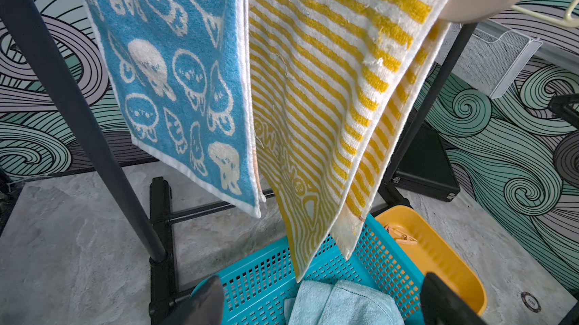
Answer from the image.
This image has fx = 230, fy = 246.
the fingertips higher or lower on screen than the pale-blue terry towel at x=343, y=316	higher
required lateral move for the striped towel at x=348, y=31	right
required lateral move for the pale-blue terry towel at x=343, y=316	right
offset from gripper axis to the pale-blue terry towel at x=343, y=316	3.7 centimetres right; 33.2 centimetres down
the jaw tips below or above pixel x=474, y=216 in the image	below
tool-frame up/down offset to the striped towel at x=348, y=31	8.5 centimetres up
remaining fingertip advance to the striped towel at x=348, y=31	14.3 centimetres
